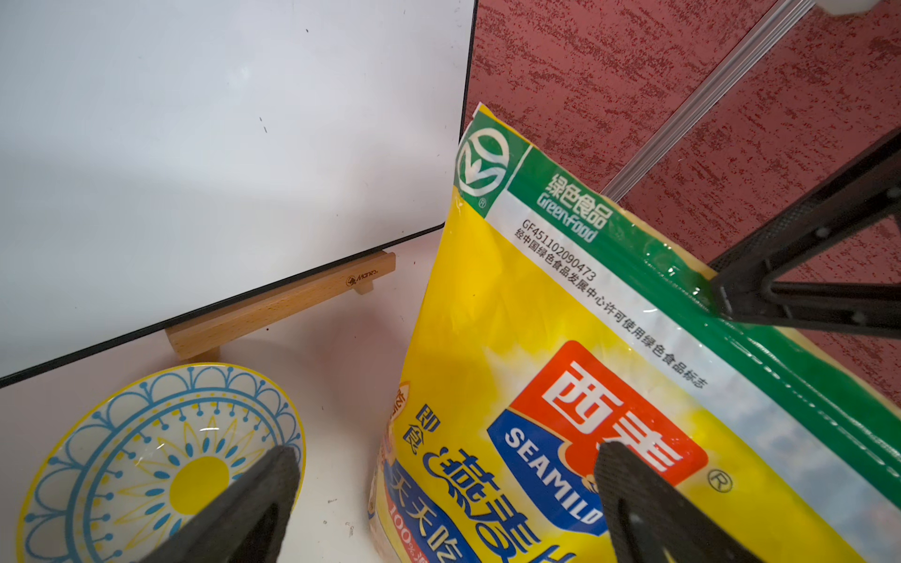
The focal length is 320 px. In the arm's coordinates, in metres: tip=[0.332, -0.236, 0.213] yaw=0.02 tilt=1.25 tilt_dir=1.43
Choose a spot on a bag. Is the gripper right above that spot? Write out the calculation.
Bag: pixel (574, 346)
Where the gripper would land: (323, 532)
Error right in the image ≈ 0.062 m
Error up in the image ≈ 0.049 m
Image right, in the arm's axes = (cos(yaw), sin(yaw)) = (cos(0.02), sin(0.02)) = (1.000, 0.020)
Image up, in the arm's axes = (-sin(yaw), cos(yaw)) = (-0.020, 1.000)
Move = error right × image right + error up × image up = 0.062 × (1.000, 0.020) + 0.049 × (-0.020, 1.000) = (0.061, 0.050) m
Goal = tip + move = (0.332, -0.236) + (0.061, 0.050) = (0.393, -0.186) m
Distance to move = √(0.061² + 0.050²) = 0.079 m
Lined up (within 0.02 m)? 0.079 ≥ 0.02, so no
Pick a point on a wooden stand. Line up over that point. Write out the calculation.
Wooden stand: pixel (198, 337)
Where the gripper would land: (323, 532)
Error right in the image ≈ -0.116 m
Error up in the image ≈ 0.090 m
Image right, in the arm's axes = (cos(yaw), sin(yaw)) = (cos(0.02), sin(0.02)) = (1.000, 0.020)
Image up, in the arm's axes = (-sin(yaw), cos(yaw)) = (-0.020, 1.000)
Move = error right × image right + error up × image up = -0.116 × (1.000, 0.020) + 0.090 × (-0.020, 1.000) = (-0.118, 0.088) m
Goal = tip + move = (0.332, -0.236) + (-0.118, 0.088) = (0.214, -0.148) m
Distance to move = √((-0.118)² + 0.088²) = 0.147 m
Lined up before moving (within 0.02 m)? 0.147 ≥ 0.02, so no
